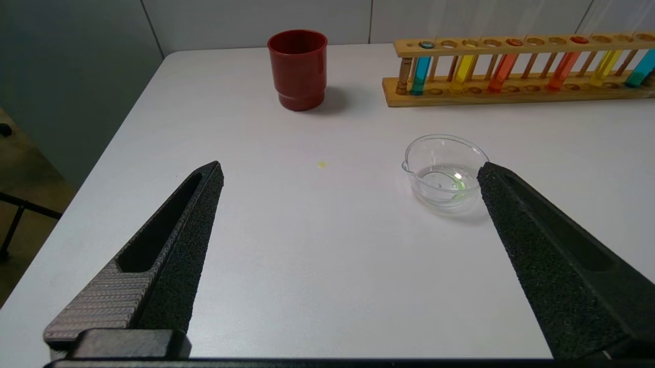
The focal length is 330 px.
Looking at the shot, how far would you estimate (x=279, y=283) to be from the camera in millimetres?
302

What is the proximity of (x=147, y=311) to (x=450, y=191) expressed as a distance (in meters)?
0.319

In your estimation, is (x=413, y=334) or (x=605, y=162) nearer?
(x=413, y=334)

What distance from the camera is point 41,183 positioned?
1.488 meters

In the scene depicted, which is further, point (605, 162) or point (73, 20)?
point (73, 20)

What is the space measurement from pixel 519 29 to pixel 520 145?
347 millimetres

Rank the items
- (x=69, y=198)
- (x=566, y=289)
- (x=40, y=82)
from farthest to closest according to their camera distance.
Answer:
(x=69, y=198), (x=40, y=82), (x=566, y=289)

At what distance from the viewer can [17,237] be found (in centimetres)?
125.9

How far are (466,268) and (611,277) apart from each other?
0.834 ft

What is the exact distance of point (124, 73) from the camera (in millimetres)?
687

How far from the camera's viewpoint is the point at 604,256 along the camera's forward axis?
0.251ft

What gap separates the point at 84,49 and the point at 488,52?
0.729m

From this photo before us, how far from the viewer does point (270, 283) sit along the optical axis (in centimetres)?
30.3

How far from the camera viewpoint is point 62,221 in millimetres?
354

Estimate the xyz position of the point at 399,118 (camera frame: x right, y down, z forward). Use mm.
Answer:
(106, -89, 467)

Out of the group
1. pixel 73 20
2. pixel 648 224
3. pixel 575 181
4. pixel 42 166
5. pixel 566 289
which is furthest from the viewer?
pixel 42 166

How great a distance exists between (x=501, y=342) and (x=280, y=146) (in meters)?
0.313

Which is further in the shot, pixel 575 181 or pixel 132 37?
pixel 132 37

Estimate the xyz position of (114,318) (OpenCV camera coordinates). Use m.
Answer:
(-0.041, 0.027, 0.064)

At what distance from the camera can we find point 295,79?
0.448m

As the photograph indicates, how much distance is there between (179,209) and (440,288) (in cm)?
26.5

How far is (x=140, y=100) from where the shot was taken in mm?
508

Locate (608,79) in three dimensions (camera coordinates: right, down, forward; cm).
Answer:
(43.1, -15.4, 49.5)
